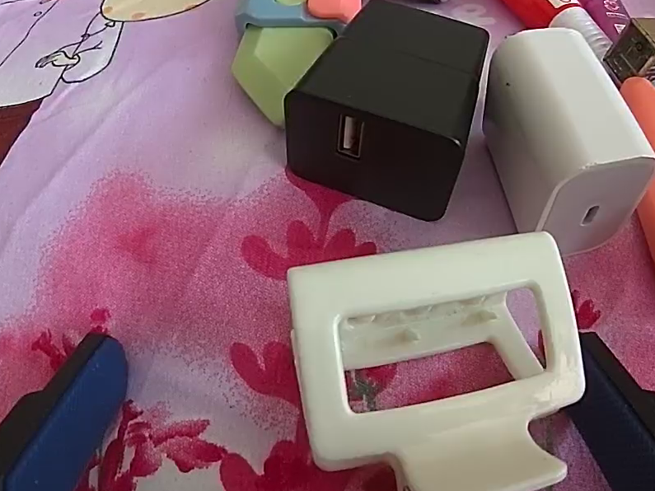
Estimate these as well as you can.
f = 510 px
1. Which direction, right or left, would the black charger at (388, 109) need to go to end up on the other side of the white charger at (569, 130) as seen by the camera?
right
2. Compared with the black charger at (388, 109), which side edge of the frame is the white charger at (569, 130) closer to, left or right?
right
